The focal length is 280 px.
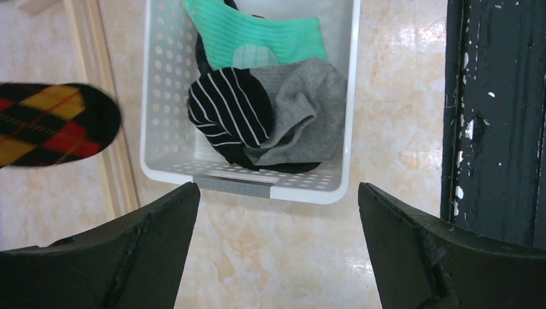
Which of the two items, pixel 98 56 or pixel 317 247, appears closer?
pixel 317 247

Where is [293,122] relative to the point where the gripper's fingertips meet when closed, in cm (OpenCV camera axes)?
(1.3, -4.6, 8.6)

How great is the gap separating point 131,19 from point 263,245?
1.169 ft

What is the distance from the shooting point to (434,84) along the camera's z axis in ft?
0.886

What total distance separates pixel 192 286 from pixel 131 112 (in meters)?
0.256

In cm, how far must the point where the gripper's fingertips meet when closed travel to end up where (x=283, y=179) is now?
11.3

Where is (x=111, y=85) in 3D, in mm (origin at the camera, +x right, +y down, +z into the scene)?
(-236, -99, 393)

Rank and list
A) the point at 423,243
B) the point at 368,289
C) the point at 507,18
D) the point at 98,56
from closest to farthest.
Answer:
the point at 423,243 < the point at 507,18 < the point at 368,289 < the point at 98,56

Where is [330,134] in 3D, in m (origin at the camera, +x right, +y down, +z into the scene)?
(0.048, -0.018, 0.251)

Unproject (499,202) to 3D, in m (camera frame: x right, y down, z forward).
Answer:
(0.205, 0.044, 0.254)

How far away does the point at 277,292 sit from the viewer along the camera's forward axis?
334 millimetres

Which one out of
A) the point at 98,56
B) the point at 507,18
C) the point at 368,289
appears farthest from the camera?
the point at 98,56

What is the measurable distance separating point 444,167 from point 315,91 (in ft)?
0.490

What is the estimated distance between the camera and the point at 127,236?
0.081m

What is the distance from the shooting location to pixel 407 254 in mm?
93

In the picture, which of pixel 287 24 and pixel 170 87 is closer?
pixel 287 24

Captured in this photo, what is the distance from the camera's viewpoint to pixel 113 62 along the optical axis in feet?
1.310

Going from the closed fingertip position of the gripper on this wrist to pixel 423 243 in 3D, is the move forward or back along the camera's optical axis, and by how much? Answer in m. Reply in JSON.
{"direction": "back", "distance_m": 0.067}

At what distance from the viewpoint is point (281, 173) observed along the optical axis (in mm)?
296

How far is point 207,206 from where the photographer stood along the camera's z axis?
0.359 metres

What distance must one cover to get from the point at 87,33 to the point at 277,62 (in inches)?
11.19

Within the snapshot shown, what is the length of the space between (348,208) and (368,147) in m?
0.070

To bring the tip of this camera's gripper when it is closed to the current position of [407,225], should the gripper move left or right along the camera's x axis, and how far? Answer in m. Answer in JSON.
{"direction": "right", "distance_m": 0.044}

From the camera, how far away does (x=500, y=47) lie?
249mm

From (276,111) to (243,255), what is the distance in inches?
7.85

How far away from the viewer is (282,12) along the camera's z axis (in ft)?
1.026

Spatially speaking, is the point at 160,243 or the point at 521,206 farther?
the point at 521,206
